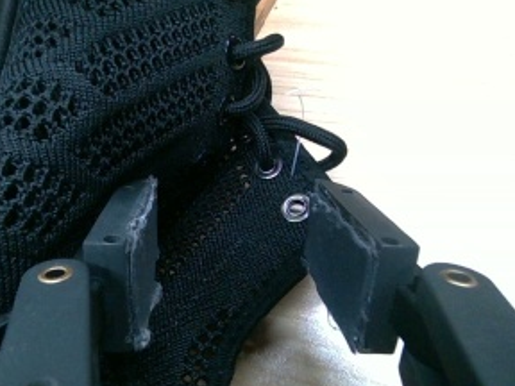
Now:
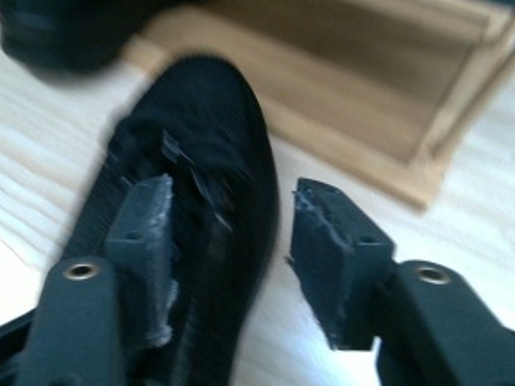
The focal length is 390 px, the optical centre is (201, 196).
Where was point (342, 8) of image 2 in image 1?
out of view
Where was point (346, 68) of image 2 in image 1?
out of view
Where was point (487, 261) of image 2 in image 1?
[326, 63]
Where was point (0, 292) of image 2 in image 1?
out of view
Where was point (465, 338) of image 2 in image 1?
on the gripper
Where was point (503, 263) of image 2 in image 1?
[343, 59]
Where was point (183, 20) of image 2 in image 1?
out of view
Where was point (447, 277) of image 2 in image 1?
on the gripper
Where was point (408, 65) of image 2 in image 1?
out of view
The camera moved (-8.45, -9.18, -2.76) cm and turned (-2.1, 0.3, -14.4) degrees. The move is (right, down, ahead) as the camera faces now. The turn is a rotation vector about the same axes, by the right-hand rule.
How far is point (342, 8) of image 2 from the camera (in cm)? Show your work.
Match in image 1: out of view, so can't triangulate
Depth ≈ 33.8 cm
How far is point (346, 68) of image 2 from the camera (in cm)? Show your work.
Match in image 1: out of view, so can't triangulate
Depth ≈ 29.7 cm
